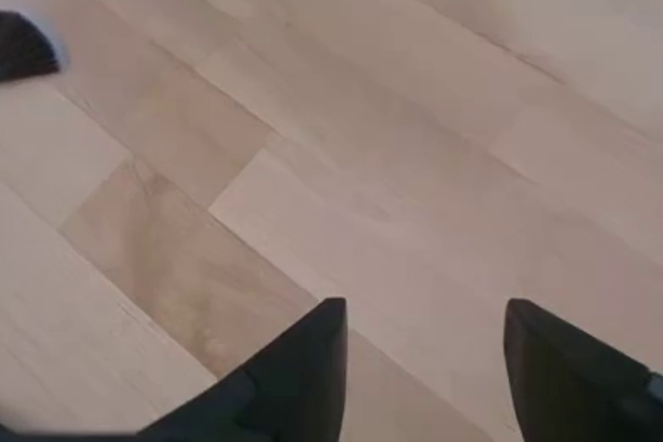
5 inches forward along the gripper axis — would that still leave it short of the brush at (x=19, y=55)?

Yes

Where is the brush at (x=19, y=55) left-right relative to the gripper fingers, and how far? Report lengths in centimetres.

18.6 centimetres to the left

